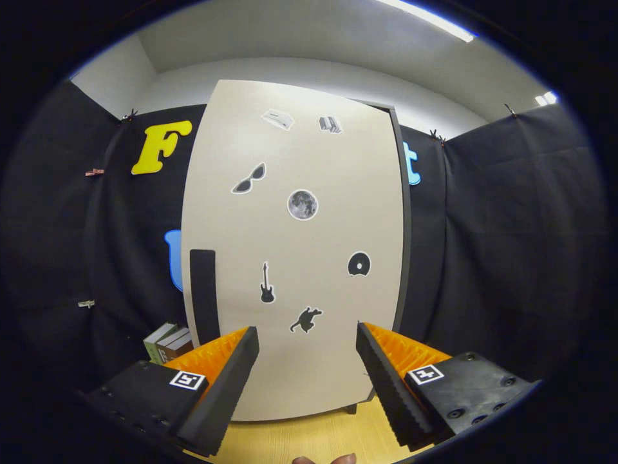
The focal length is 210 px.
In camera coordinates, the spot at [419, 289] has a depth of 0.80 m.
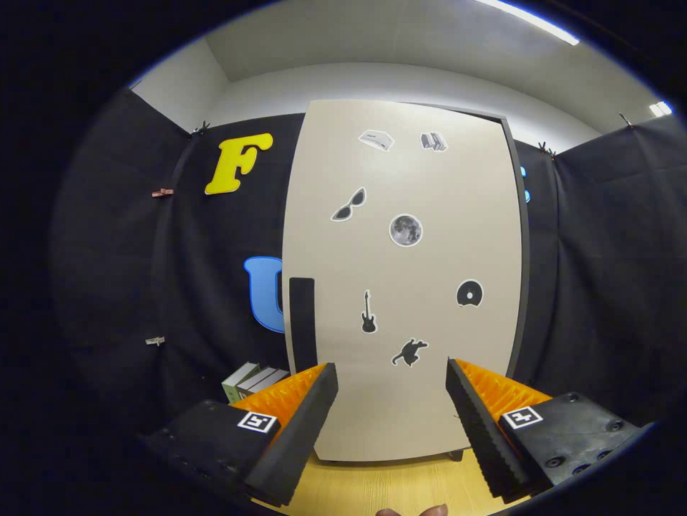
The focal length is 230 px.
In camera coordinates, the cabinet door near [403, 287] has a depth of 0.25 m.
